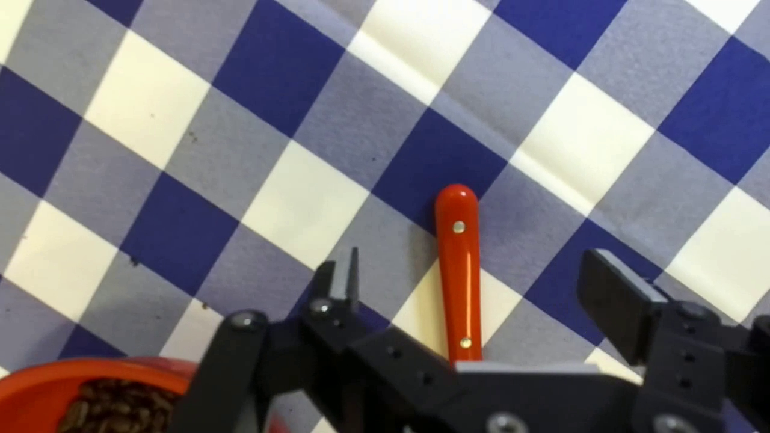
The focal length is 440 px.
* **physical length of the orange-red handle near [458, 271]:** 0.08 metres
* **dist the orange-red handle near [458, 271] to the red bowl near [66, 369]:** 0.14 metres
